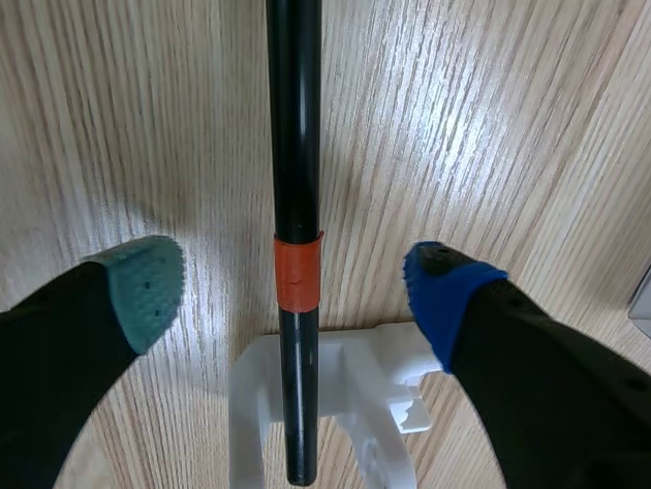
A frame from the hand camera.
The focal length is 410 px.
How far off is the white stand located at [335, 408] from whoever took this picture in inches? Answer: 5.9
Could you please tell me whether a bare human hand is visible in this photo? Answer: No, there isn't.
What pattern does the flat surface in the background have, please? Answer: A streaky wood grain.
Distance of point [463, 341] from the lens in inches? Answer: 3.9
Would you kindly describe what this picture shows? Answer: A black rod with an orange-red band lies between two dark gripper fingers, one tipped in green and the other in blue, with a white plastic piece beneath its lower end on a light wooden surface.
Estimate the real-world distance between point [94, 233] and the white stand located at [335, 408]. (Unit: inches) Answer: 4.0
